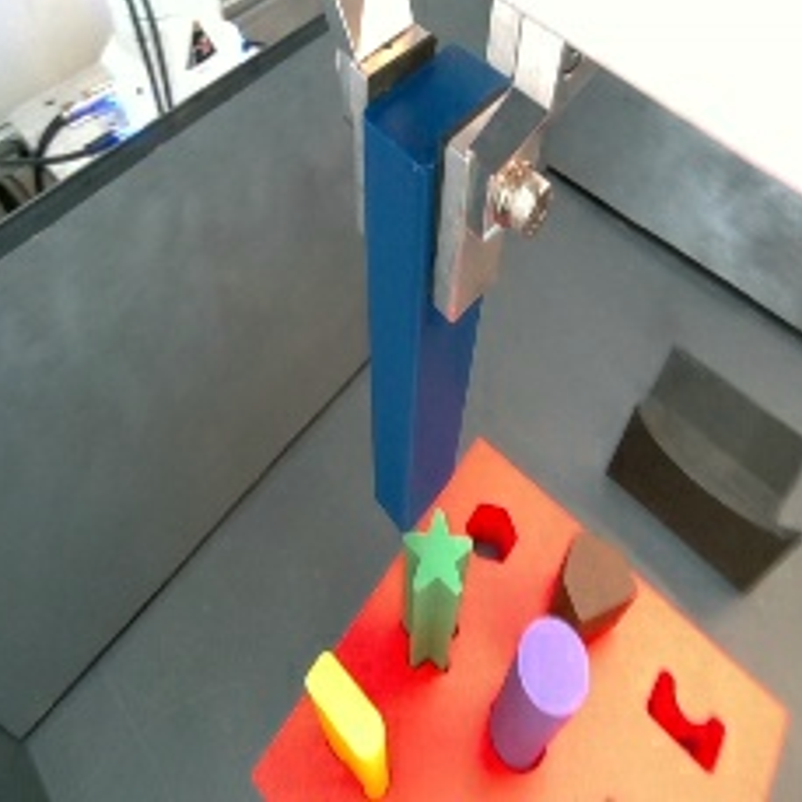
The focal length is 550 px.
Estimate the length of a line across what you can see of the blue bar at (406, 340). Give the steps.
Actual size ≈ 15.4 cm
Edges: (386, 510), (441, 55)
Apparent size = √((441 - 386)² + (510 - 55)²) = 458 px
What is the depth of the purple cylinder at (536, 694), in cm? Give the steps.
Actual size ≈ 3.2 cm
Edges: (507, 682), (575, 710)
Apparent size = √((575 - 507)² + (710 - 682)²) = 74 px
Depth = focal length × actual size / apparent size = 550 × 3.2 / 74 = 23.8 cm
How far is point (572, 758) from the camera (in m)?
0.319
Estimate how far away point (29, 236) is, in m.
0.367
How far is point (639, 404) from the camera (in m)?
0.409
